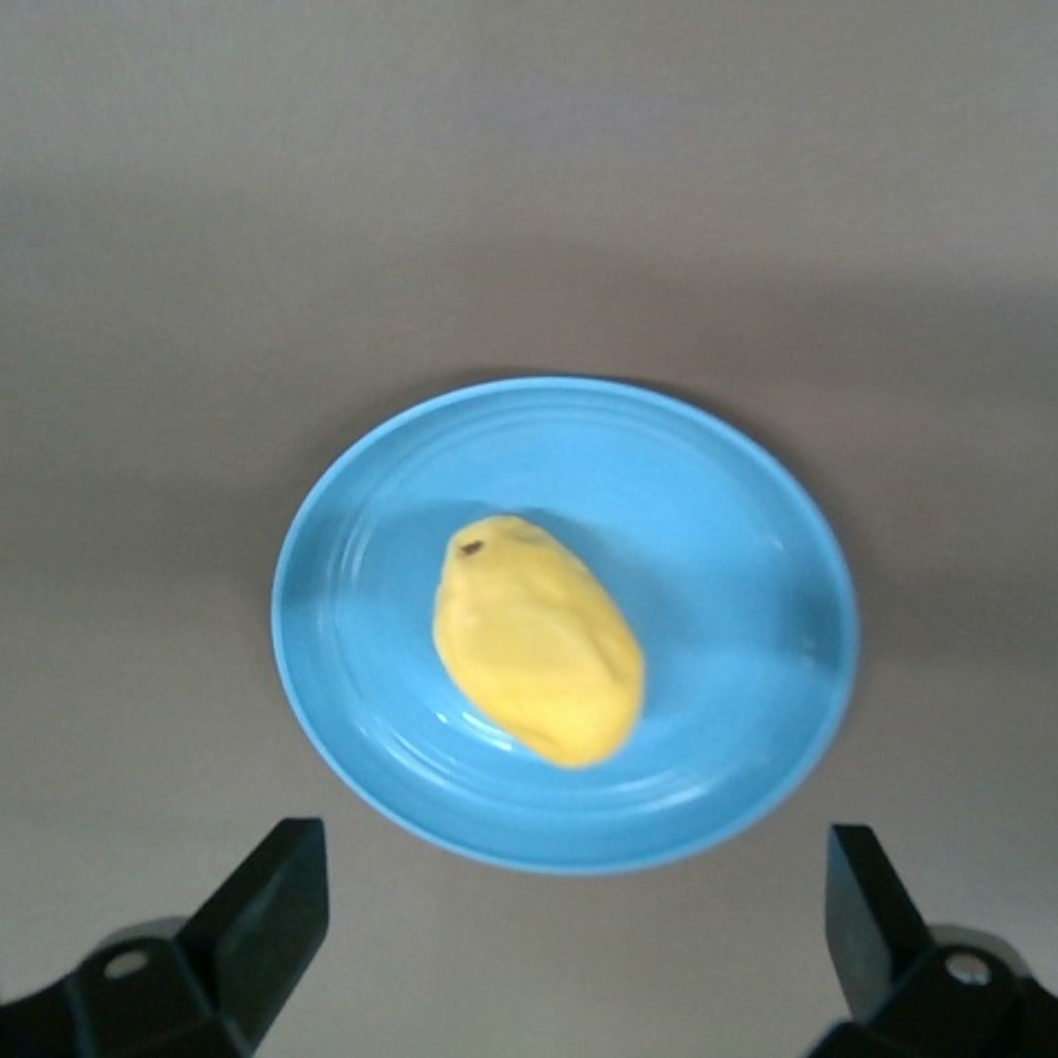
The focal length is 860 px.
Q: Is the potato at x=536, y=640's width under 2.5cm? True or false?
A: False.
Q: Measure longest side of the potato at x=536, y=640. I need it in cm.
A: 8.2cm.
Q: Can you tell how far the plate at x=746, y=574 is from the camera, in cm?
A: 28.7cm.
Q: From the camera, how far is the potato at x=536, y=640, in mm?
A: 250mm.
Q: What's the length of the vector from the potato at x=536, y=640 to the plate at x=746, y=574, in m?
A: 0.077m.
